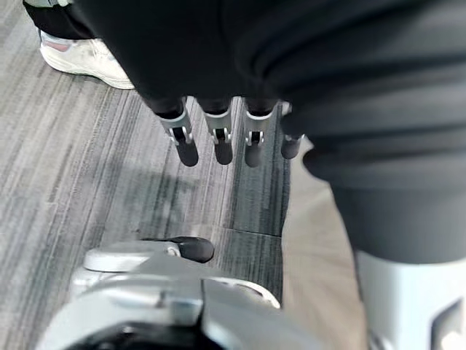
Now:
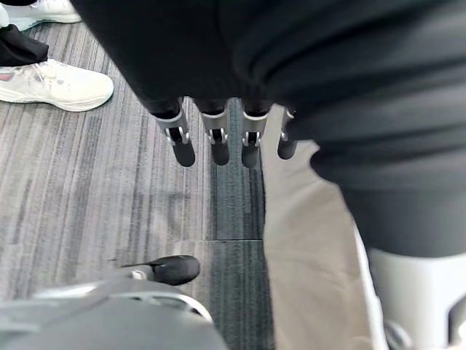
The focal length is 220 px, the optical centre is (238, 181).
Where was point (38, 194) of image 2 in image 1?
[77, 160]
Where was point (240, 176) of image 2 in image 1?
[263, 171]
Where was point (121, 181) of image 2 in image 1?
[152, 159]
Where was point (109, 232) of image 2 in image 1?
[136, 205]
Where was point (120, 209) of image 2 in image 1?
[148, 186]
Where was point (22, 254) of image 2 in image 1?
[56, 212]
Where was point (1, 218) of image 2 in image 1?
[41, 176]
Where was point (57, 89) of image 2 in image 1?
[106, 65]
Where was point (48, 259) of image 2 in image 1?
[78, 221]
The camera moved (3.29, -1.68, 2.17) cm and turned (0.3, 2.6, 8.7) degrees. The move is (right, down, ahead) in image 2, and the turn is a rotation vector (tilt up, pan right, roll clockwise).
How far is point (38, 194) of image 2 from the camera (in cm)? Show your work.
In image 1: (77, 160)
Lens distortion: small
Corrected for the turn = (77, 160) rotated by (-0.3, -2.6, -8.7) degrees = (60, 187)
Parallax in x = 60 - 38 = 22 px
Pixels from centre = 60 - 238 = -178 px
Depth = (focal length * move right - pixels from centre * move ahead) / parallax = (220 * 3.29 - (-178) * 2.17) / 22 = (723.8 - (-386.26)) / 22 = 1110.06 / 22 = 50.5 cm
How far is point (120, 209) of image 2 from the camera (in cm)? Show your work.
In image 1: (148, 186)
Lens distortion: small
Corrected for the turn = (148, 186) rotated by (-0.3, -2.6, -8.7) degrees = (138, 202)
Parallax in x = 138 - 120 = 18 px
Pixels from centre = 138 - 238 = -100 px
Depth = (focal length * move right - pixels from centre * move ahead) / parallax = (220 * 3.29 - (-100) * 2.17) / 18 = (723.8 - (-217)) / 18 = 940.8 / 18 = 52.3 cm
